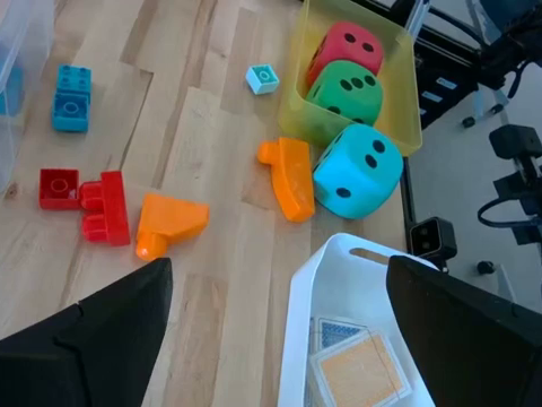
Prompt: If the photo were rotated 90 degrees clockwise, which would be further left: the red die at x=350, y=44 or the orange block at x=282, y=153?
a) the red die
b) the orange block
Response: b

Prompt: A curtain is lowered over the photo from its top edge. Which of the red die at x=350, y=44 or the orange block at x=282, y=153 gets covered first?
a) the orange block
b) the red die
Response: b

